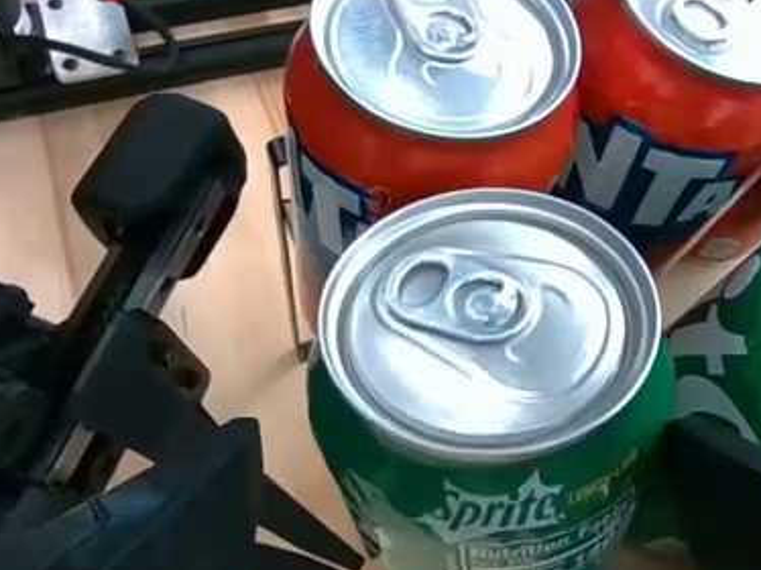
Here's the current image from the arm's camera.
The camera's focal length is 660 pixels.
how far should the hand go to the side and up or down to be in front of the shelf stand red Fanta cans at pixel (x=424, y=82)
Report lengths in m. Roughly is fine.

0.01 to the left, 0.06 up

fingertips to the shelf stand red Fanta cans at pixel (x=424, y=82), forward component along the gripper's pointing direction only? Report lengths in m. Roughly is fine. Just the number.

0.04

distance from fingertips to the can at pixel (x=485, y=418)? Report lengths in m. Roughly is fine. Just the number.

0.02

